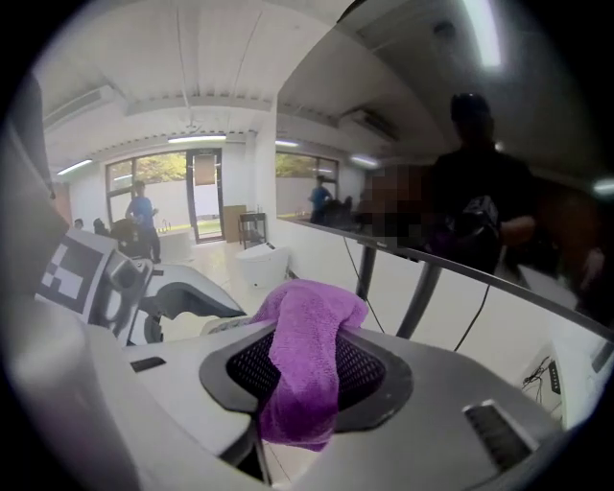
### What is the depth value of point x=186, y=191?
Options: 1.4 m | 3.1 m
3.1 m

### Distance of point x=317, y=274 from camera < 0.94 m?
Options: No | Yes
No

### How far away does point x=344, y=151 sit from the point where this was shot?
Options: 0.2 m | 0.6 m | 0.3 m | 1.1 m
0.3 m

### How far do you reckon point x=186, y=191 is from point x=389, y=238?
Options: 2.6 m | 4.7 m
4.7 m

